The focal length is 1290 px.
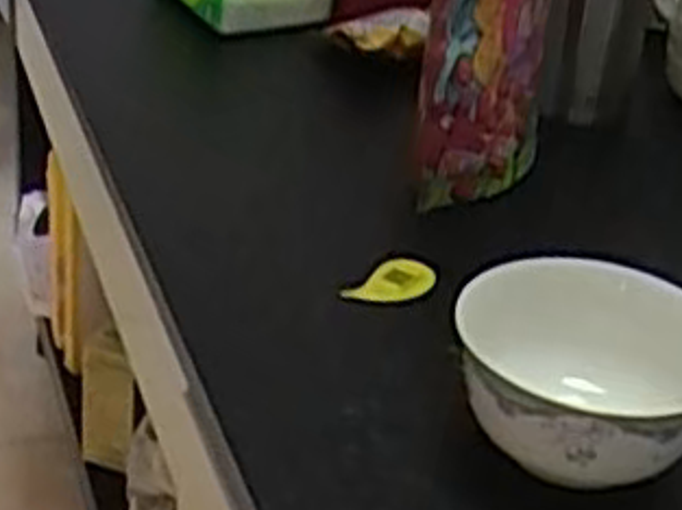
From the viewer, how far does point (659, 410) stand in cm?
48.6

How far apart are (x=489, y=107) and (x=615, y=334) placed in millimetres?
195

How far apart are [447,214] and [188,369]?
211mm

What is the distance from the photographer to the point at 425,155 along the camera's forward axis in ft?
2.361

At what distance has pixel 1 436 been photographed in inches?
47.55

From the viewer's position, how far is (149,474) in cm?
75.9

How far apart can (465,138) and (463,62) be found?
5.0 cm

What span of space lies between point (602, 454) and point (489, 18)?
28.2cm

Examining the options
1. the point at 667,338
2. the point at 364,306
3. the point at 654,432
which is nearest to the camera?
the point at 654,432

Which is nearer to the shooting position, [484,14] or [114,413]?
[484,14]

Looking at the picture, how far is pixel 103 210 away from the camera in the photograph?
759 mm

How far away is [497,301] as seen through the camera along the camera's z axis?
1.961ft

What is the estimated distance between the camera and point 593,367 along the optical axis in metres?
0.569

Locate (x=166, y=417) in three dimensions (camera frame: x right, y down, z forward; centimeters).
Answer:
(-9.0, 8.3, 66.5)

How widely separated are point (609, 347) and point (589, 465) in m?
0.083

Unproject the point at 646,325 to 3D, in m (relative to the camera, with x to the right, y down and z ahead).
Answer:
(0.133, 0.031, 0.571)

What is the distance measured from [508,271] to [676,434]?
12.0 cm

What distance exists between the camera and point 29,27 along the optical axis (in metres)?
0.970

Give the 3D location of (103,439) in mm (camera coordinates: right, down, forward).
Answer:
(-171, 132, 928)

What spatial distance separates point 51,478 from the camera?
115.9 centimetres

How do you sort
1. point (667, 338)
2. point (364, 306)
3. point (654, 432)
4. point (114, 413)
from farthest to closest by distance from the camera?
point (114, 413) → point (364, 306) → point (667, 338) → point (654, 432)

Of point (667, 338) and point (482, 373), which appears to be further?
point (667, 338)

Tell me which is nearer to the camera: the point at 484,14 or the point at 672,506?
the point at 672,506
